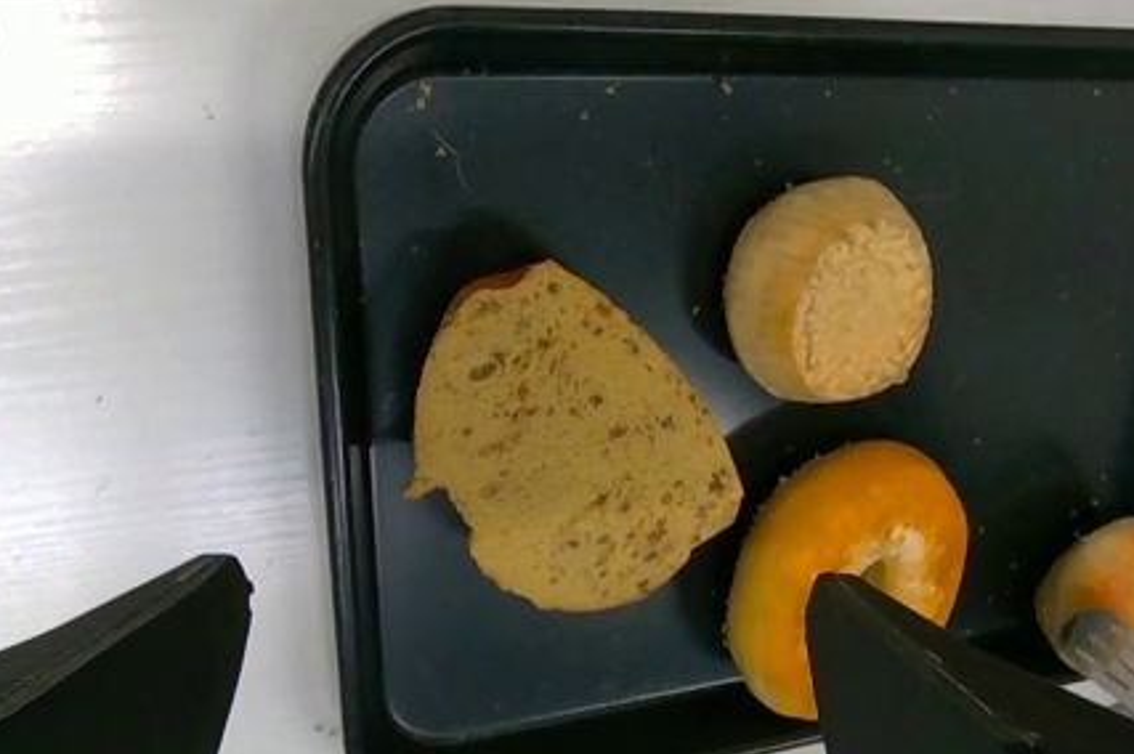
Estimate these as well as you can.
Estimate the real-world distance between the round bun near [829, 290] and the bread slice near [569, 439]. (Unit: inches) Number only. 3.3
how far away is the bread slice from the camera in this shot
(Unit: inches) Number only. 11.6
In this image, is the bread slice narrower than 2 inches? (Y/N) N.
